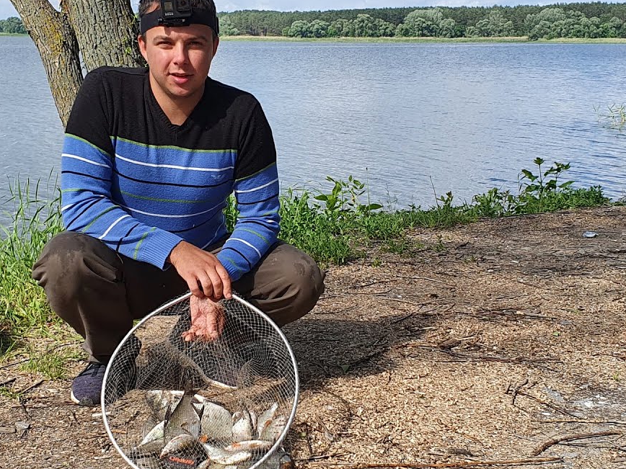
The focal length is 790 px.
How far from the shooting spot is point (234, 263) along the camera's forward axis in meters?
2.70

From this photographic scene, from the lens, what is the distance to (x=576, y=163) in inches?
445

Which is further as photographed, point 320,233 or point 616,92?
point 616,92

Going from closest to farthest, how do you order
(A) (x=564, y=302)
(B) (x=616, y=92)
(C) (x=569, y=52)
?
(A) (x=564, y=302), (B) (x=616, y=92), (C) (x=569, y=52)

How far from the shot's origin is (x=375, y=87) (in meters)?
21.4

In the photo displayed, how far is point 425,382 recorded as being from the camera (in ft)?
10.4

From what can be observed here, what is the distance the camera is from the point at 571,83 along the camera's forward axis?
80.1ft

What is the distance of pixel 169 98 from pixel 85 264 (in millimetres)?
648

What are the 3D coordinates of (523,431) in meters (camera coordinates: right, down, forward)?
(0.73, 0.68, 2.76)

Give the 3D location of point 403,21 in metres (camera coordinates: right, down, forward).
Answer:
(6.33, -15.02, 55.99)

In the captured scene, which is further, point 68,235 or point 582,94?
point 582,94

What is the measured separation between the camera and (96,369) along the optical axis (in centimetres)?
301

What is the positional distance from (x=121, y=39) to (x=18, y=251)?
4.83 feet

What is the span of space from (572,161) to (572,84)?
13.8 meters

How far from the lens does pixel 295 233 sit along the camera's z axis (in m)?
5.66

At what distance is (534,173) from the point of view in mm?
10662

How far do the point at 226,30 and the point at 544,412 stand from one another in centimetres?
4929

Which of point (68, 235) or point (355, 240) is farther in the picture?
point (355, 240)

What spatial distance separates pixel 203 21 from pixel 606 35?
189ft

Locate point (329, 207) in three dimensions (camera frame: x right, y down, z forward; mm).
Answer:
(123, -211, 6081)

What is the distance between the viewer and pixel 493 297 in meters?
4.30

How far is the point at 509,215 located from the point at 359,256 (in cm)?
210

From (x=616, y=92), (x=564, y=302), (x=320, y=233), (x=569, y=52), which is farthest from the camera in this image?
(x=569, y=52)
